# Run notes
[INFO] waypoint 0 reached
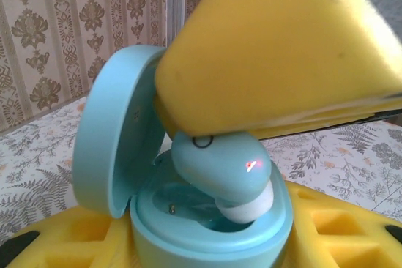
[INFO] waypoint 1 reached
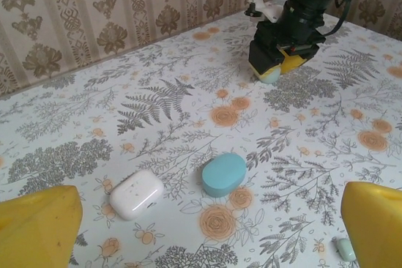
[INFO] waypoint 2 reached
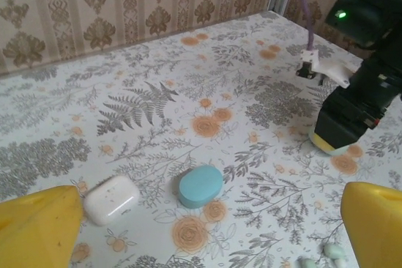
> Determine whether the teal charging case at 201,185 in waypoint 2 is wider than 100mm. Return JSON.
{"answer": false}
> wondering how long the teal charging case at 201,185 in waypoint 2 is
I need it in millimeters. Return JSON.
{"answer_mm": 63}
